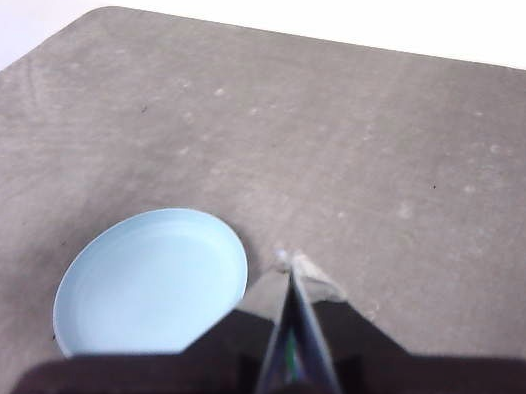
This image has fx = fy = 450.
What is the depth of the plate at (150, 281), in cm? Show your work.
Physical size ≈ 19.9 cm
Opposite edges: (59, 284), (247, 278)
Apparent size = √((247 − 59)² + (284 − 278)²) = 188 px
Distance = focal length × physical size ÷ apparent size = 450 × 19.9 ÷ 188 = 47.6 cm
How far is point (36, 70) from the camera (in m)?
0.823
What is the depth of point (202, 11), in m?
0.890
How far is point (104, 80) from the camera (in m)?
0.780
